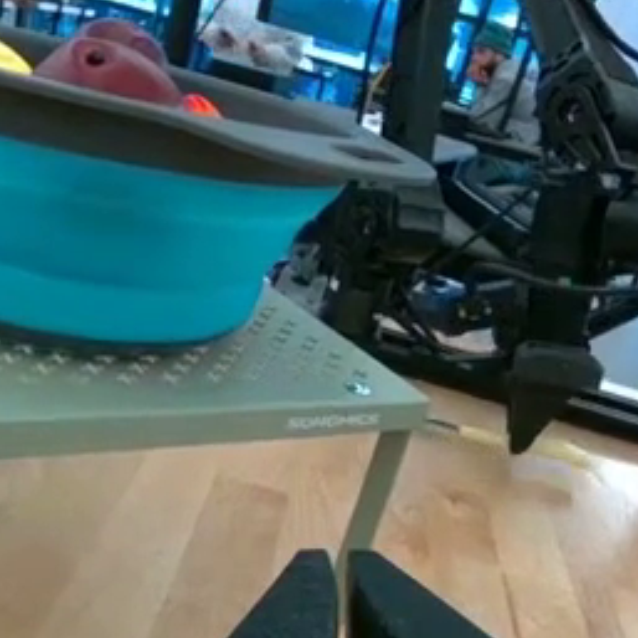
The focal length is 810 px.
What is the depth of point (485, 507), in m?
0.573
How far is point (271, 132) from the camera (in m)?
0.207
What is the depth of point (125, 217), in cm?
21.1
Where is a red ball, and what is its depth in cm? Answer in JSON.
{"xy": [95, 65], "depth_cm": 20.2}
